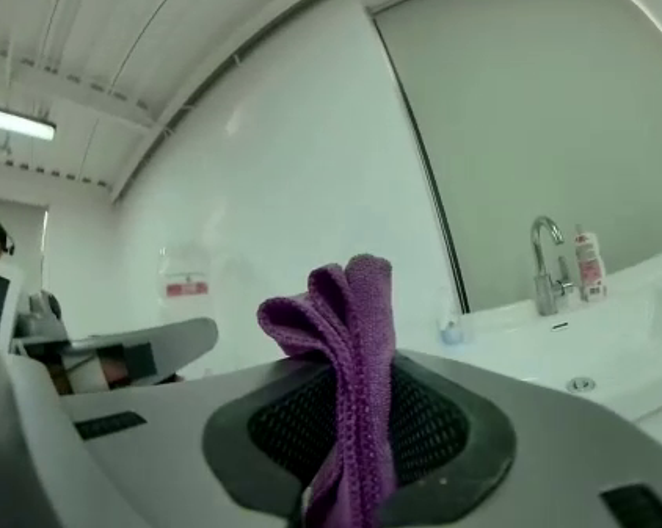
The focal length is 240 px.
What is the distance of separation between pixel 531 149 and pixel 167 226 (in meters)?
2.350

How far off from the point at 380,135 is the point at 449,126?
30.9 centimetres

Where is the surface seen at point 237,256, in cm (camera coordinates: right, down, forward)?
(-48.6, -3.4, 122.1)

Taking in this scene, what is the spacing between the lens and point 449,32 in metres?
0.741

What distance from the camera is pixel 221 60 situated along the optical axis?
1286 mm

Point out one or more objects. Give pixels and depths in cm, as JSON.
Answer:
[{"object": "cloth", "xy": [350, 408], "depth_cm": 8.7}]

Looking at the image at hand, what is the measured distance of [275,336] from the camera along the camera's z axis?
10.4cm

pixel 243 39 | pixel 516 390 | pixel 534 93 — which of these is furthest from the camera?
pixel 243 39

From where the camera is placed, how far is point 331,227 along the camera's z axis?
3.006ft

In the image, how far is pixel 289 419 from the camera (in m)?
0.075

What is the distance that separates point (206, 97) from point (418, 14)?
5.431ft

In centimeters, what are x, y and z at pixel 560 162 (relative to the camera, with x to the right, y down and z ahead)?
(83.3, -35.3, 57.4)

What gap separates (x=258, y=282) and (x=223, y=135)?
99.5 cm

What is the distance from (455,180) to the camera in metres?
0.795

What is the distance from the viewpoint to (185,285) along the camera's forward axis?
1.023 meters

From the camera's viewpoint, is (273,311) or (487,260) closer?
(273,311)

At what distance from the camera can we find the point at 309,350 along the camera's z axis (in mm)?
99

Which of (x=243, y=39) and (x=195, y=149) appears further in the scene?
(x=195, y=149)
